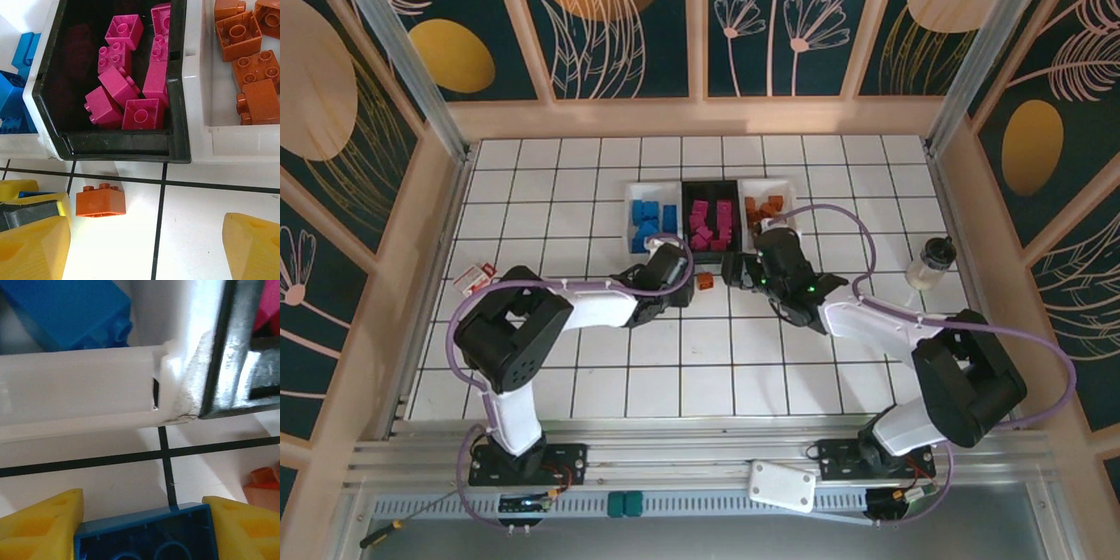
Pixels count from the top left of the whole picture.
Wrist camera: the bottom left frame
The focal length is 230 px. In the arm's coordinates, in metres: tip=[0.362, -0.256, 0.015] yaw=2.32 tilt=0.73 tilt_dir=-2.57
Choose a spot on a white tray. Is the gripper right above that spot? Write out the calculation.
White tray: at (54, 390)
Spot straight below the gripper: (144, 505)
Error right in the picture ≈ -0.030 m
Error up in the picture ≈ 0.034 m
Picture right, in the arm's axes = (cos(yaw), sin(yaw)) = (cos(2.32), sin(2.32)) = (-0.681, 0.732)
Picture up, in the arm's axes = (-sin(yaw), cos(yaw)) = (-0.732, -0.681)
Move = error right × picture right + error up × picture up = -0.030 × (-0.681, 0.732) + 0.034 × (-0.732, -0.681) = (-0.004, -0.045) m
New position = tip + move = (0.362, -0.256) + (-0.004, -0.045) = (0.358, -0.301) m
Length of the move = √((-0.004)² + (-0.045)²) = 0.045 m
Lined up (within 0.02 m)? 0.045 ≥ 0.02, so no
